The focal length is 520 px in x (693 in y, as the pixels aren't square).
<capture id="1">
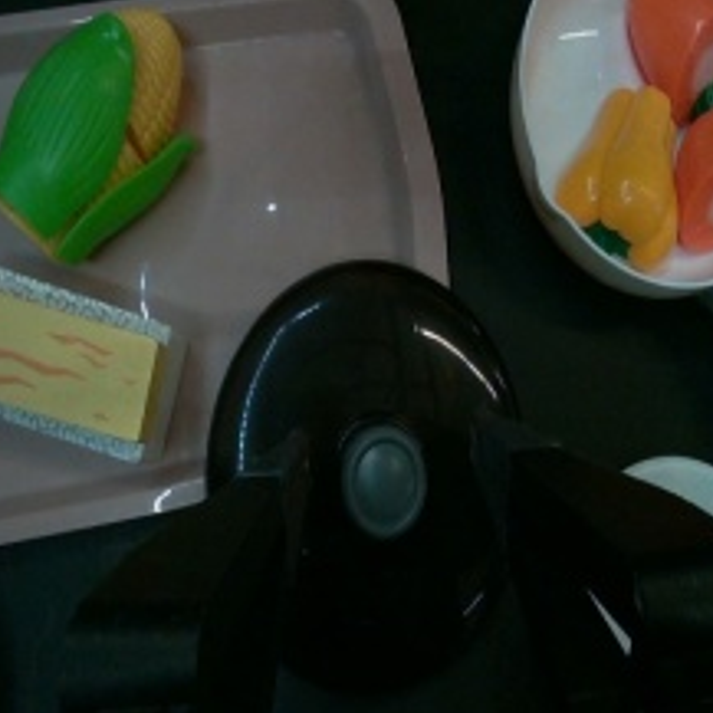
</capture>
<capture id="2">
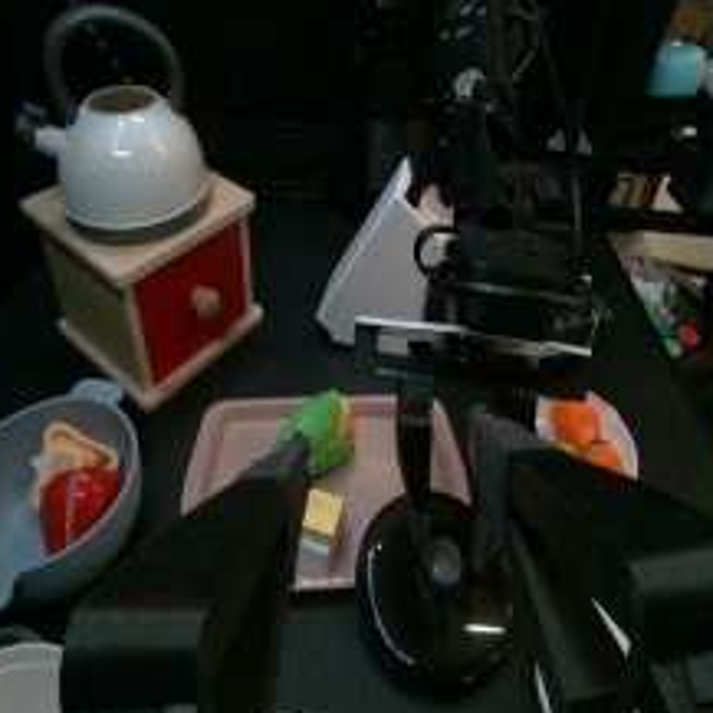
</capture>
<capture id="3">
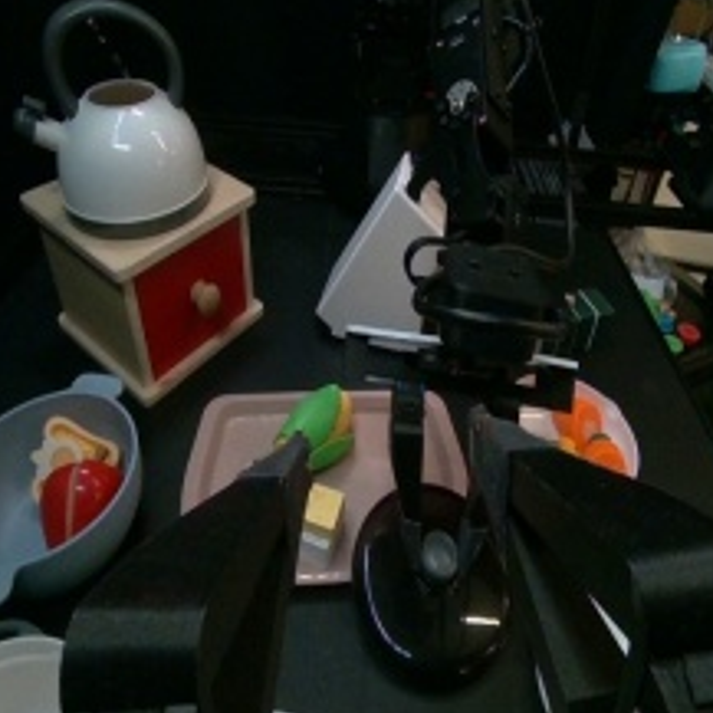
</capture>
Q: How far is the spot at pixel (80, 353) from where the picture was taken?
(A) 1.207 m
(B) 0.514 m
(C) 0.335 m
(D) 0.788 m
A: B
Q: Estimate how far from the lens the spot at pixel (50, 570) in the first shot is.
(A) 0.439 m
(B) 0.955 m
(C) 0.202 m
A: C
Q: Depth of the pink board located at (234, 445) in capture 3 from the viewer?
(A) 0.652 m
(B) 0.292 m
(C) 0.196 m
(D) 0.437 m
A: D
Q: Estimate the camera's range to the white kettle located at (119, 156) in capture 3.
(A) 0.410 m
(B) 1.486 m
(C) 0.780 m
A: A
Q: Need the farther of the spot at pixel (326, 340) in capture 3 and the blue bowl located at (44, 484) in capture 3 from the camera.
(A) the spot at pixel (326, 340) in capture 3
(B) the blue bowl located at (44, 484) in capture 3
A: A
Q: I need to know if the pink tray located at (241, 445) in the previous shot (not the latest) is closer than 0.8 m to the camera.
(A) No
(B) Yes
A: B
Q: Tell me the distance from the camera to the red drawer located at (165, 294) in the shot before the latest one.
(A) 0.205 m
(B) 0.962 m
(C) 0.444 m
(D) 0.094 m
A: C
